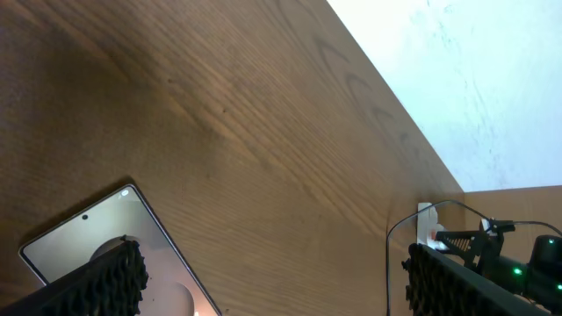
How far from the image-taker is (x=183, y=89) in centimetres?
28.1

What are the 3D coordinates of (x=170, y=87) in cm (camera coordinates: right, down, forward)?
(-10.7, -6.8, 27.0)

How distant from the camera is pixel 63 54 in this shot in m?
0.212

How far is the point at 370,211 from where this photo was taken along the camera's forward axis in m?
0.519

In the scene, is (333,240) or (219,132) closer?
(219,132)

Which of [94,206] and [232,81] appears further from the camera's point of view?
[232,81]

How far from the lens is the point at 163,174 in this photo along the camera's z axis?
255 millimetres

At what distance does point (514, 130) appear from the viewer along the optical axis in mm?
712

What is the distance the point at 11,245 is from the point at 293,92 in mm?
329

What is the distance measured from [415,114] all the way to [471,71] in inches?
6.91

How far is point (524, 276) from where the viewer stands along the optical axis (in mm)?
504

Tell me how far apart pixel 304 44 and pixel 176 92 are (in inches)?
9.57

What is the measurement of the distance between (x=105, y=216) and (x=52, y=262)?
0.041 m

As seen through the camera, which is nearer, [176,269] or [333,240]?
[176,269]

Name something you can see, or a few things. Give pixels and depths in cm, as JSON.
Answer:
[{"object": "phone", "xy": [104, 233], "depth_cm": 21.1}]

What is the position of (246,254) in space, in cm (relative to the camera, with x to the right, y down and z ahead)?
(-4.0, 10.3, 30.7)

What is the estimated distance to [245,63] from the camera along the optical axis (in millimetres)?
345

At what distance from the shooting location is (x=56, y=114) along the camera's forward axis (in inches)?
8.01
